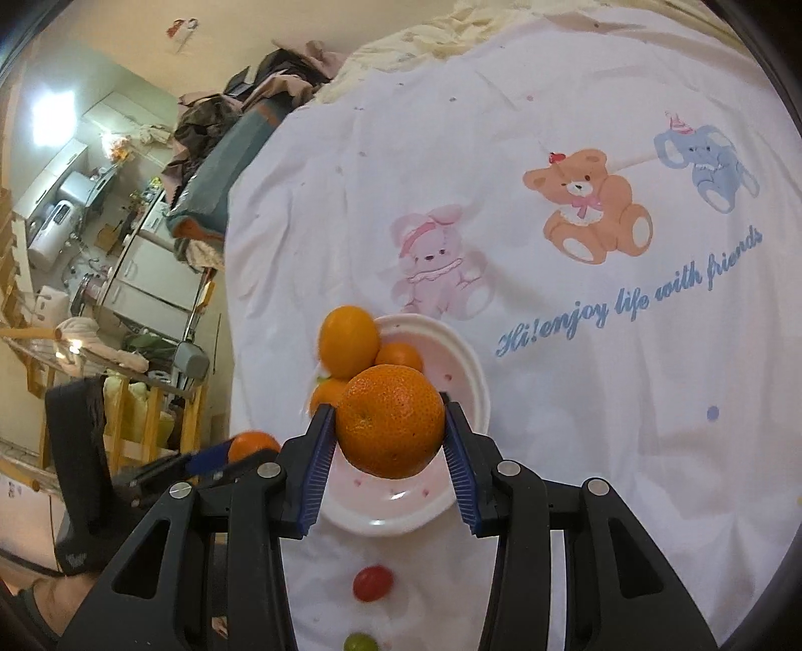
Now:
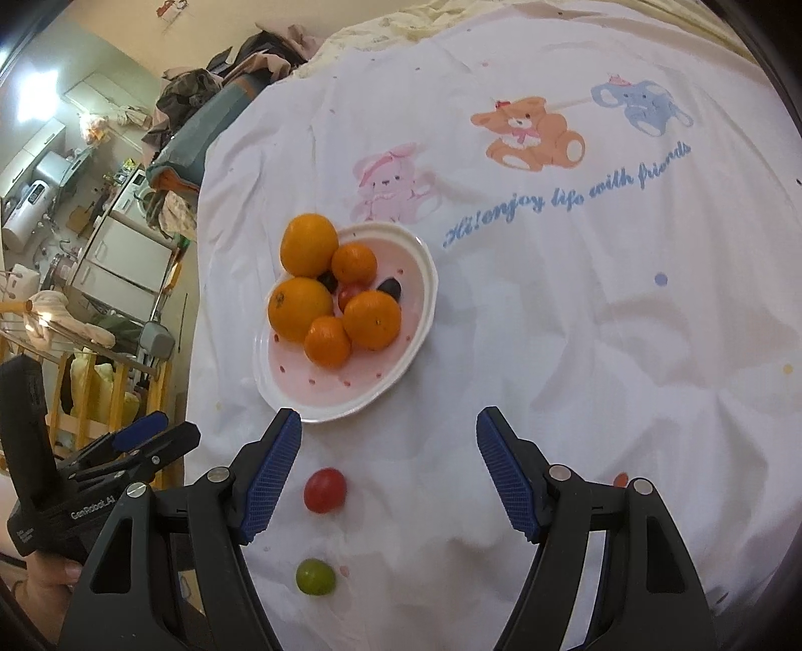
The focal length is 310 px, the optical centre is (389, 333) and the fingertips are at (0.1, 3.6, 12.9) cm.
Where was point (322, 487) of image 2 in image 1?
[371, 583]
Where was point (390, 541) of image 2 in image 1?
[429, 629]
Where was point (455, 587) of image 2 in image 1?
out of view
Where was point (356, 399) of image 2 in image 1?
[404, 518]
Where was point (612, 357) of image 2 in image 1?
[649, 490]
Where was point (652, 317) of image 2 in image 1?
[695, 451]
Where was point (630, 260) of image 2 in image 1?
[687, 386]
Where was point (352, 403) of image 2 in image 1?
[400, 522]
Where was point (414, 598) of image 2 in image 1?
out of view
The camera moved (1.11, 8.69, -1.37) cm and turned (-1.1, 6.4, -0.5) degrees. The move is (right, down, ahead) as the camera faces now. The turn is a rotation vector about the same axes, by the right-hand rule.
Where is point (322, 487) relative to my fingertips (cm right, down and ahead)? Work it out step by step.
Match in image 1: (371, 583)
Lens distortion: too large to triangulate
Depth ≈ 20.9 cm
Right of the camera ≈ -5.0 cm
Down from the camera ≈ 11.6 cm
Offset = (right, down, depth) - fingertips = (-5.0, 11.6, 20.9) - (0.1, 3.6, 12.9) = (-5.1, 8.0, 8.0) cm
Would the fingertips close on that exact spot? no
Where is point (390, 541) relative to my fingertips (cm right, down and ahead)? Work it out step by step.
Match in image 1: (429, 629)
Lens distortion: too large to triangulate
Depth ≈ 17.6 cm
Right of the camera ≈ 0.1 cm
Down from the camera ≈ 14.2 cm
Offset = (right, down, depth) - fingertips = (0.1, 14.2, 17.6) - (0.1, 3.6, 12.9) = (0.0, 10.6, 4.7) cm
Would the fingertips close on that exact spot? no
